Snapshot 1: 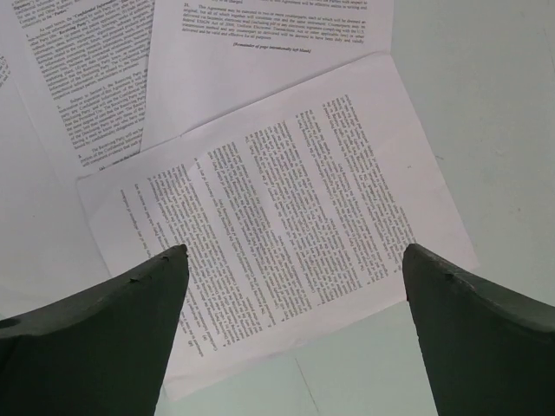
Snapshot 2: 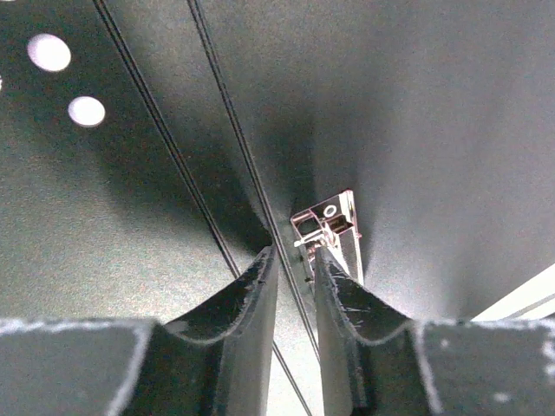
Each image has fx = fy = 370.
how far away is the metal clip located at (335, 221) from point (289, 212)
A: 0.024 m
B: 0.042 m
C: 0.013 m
A

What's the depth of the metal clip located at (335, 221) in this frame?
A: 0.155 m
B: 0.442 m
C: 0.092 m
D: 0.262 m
A

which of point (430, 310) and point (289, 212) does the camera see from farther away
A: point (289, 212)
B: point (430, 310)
B

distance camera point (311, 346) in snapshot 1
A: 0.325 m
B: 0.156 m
A

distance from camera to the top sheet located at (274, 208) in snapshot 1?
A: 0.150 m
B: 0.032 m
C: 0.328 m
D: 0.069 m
C

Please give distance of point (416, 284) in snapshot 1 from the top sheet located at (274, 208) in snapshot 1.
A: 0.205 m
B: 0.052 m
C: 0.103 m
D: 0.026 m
A

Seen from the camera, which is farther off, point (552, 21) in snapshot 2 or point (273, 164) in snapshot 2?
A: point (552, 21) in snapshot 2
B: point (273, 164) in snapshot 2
A

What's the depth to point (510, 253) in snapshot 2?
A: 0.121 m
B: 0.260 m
B

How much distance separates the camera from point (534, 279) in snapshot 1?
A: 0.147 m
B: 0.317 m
B

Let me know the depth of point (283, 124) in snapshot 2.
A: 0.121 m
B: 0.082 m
A

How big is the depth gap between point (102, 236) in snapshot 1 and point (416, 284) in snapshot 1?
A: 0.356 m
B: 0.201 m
B

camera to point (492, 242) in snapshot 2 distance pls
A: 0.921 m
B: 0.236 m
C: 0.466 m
B

